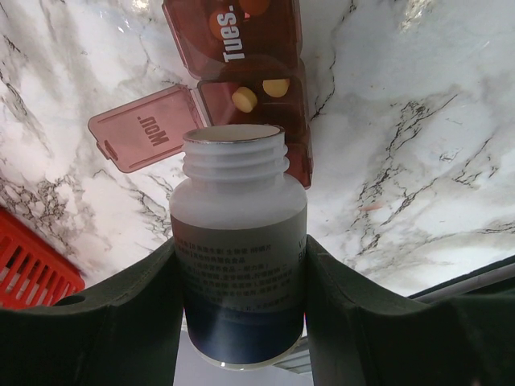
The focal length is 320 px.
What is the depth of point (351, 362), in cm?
6.1
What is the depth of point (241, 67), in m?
0.10
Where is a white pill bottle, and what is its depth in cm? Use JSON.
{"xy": [238, 211], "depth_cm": 9.5}
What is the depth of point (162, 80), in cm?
14.1
